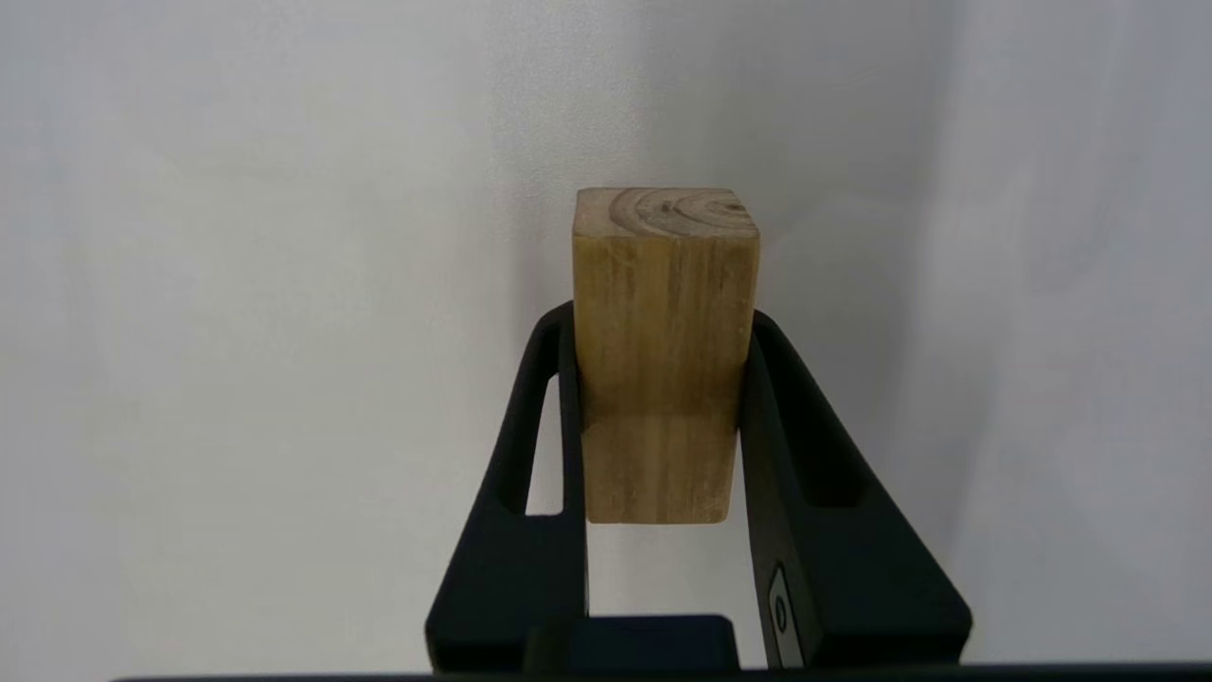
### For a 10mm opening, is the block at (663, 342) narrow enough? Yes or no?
No.

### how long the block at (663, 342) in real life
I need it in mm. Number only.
66

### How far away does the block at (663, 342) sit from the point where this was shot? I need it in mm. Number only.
105

